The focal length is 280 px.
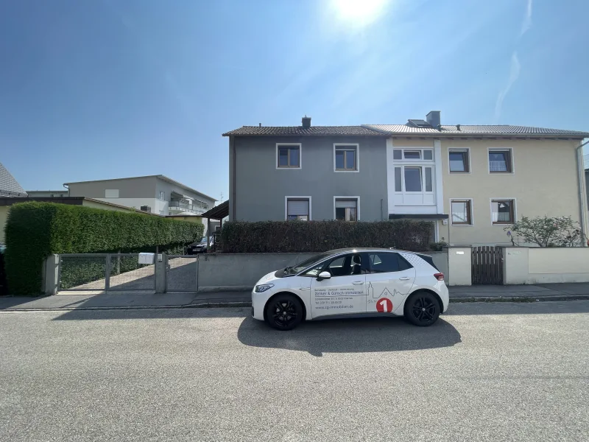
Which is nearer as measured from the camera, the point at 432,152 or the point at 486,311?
the point at 486,311

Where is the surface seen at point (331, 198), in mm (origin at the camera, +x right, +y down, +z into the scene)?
(2129, -1286, 16281)

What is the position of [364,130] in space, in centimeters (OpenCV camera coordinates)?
(438, -567, 1772)

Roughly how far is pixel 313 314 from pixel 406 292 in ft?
6.26

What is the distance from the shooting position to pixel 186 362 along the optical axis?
4.06 m

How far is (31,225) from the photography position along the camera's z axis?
28.3 feet

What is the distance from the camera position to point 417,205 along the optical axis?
663 inches

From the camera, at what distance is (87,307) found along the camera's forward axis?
7.45 m

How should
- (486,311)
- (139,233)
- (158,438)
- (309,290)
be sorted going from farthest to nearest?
1. (139,233)
2. (486,311)
3. (309,290)
4. (158,438)

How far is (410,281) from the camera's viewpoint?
5.66 m

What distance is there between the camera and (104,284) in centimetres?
948

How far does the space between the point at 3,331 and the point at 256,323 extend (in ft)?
16.4

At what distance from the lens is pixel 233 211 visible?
1605 centimetres

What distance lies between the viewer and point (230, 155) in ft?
53.4

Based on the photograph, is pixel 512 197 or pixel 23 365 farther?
pixel 512 197

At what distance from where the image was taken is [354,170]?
1650cm

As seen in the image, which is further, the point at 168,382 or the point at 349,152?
the point at 349,152

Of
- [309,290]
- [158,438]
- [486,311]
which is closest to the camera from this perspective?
[158,438]

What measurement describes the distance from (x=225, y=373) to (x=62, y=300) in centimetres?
730

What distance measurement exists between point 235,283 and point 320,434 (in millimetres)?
7146

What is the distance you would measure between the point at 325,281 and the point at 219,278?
193 inches

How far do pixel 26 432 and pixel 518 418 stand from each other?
14.9 ft

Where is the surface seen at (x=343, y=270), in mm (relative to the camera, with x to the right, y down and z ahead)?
(989, 1004, 5746)
